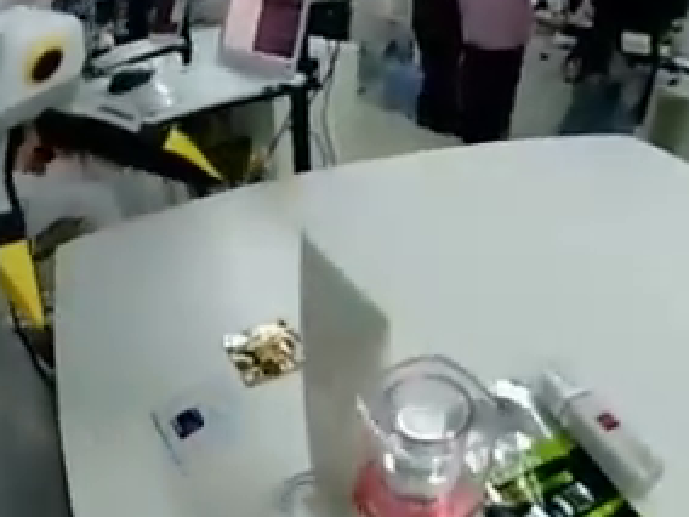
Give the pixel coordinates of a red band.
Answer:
(416, 506)

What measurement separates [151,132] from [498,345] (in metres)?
0.319

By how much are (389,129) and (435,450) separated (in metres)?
3.335

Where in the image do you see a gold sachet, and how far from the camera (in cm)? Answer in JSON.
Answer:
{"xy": [260, 353], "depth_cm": 41.2}

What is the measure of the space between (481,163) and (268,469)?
62.1 centimetres

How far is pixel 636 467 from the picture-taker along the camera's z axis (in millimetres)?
263

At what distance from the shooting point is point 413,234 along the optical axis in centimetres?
58.1

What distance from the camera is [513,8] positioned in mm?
2194

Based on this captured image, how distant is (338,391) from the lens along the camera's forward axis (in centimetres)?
17.6

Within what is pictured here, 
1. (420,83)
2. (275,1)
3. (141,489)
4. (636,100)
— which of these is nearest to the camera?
(141,489)

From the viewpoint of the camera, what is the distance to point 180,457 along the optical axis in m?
0.322

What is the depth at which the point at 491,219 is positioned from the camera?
2.023 feet

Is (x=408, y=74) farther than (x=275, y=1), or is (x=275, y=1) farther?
(x=408, y=74)

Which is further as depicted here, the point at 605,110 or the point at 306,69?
the point at 605,110

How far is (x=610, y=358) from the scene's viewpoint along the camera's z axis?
39.0 centimetres

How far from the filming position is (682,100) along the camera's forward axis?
246.4cm

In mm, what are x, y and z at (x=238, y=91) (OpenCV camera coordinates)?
(-161, -252, 724)

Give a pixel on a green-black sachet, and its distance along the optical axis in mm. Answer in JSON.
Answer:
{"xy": [556, 506], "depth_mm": 268}

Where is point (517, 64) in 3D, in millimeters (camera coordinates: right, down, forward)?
(869, -1086, 2514)

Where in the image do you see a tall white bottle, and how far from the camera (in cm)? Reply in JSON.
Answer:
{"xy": [612, 435], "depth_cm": 28.5}

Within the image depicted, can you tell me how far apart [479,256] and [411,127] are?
298.8cm
